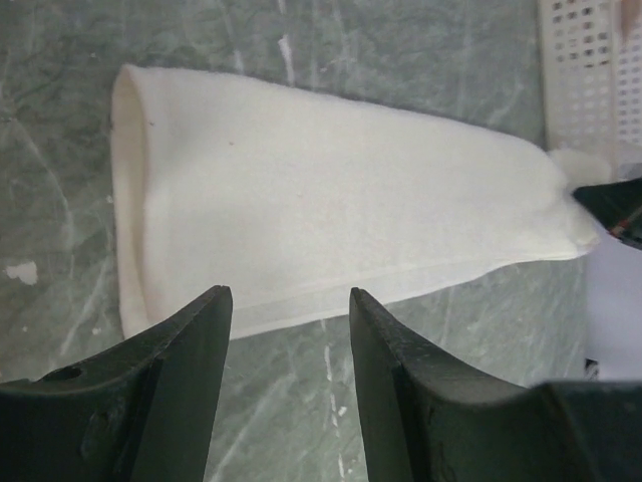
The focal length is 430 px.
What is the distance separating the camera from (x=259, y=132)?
0.283 m

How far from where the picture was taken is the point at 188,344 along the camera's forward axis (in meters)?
0.095

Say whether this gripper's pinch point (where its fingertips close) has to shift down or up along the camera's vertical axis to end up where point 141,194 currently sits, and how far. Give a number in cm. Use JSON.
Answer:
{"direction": "up", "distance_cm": 4.4}

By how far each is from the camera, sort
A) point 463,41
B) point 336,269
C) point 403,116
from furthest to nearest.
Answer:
1. point 463,41
2. point 403,116
3. point 336,269

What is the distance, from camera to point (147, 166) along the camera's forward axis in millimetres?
236

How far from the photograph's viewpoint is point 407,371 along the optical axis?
3.09 inches

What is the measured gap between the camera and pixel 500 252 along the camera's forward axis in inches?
20.65

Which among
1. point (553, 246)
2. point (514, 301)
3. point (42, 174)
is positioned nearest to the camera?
point (42, 174)

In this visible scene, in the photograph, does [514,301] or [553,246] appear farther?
[553,246]

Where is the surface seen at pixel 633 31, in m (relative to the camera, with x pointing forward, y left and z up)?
(0.631, -0.448, 0.300)

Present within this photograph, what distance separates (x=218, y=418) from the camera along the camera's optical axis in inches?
11.06

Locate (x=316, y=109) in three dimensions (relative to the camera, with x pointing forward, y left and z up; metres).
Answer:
(0.313, 0.004, 0.095)

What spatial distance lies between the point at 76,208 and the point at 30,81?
6.1 centimetres

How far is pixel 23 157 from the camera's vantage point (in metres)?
0.197

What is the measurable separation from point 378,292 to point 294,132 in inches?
6.24

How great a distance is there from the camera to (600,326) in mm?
808

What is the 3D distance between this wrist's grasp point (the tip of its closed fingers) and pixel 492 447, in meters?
0.108

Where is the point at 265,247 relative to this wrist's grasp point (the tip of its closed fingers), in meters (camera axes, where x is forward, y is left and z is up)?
(0.145, 0.027, 0.014)

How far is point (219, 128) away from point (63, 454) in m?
0.233

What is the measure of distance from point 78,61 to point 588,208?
1.769 ft

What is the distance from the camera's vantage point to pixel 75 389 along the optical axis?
6.2cm

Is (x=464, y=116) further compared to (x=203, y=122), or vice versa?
(x=464, y=116)

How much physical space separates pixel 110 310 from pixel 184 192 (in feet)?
0.254

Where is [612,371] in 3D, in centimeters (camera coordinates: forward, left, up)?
(81.7, -54.3, -24.2)

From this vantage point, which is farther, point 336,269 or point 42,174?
point 336,269

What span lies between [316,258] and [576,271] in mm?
569

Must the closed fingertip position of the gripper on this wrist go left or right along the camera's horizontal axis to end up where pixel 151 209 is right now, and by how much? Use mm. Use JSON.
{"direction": "left", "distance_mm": 84}
